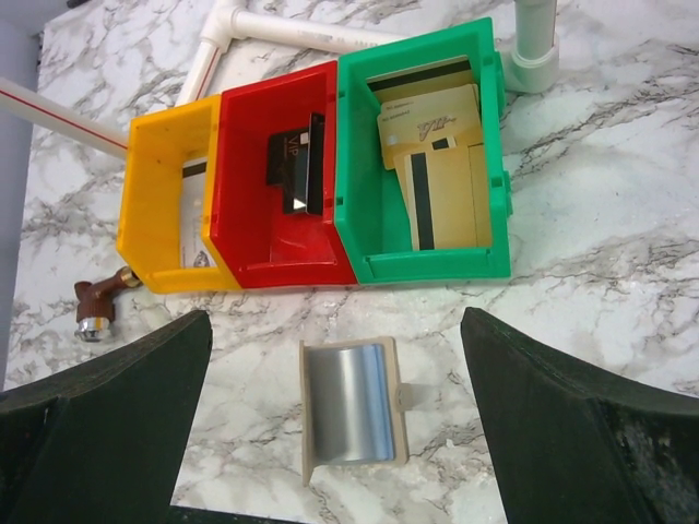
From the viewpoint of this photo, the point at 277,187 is 435mm away.
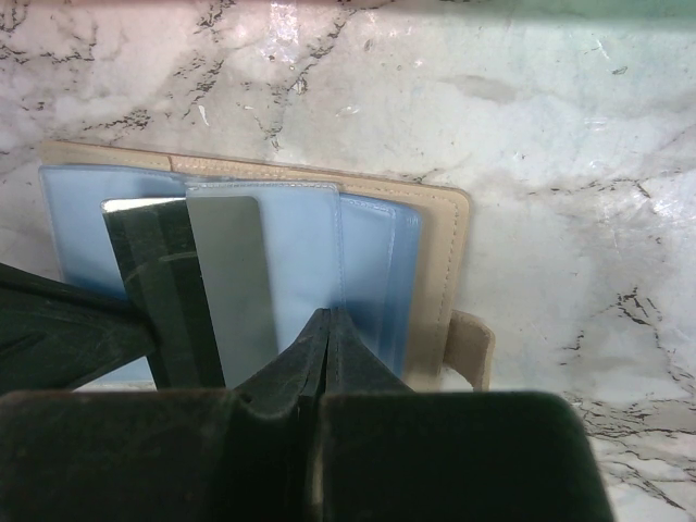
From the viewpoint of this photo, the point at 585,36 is 103mm away.
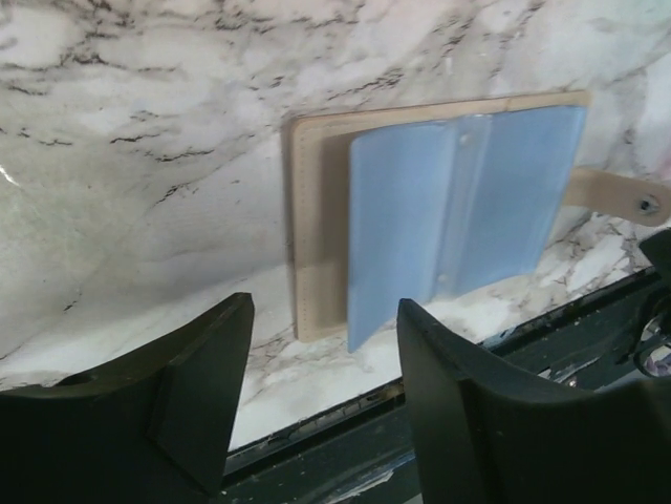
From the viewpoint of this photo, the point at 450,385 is 77mm away.
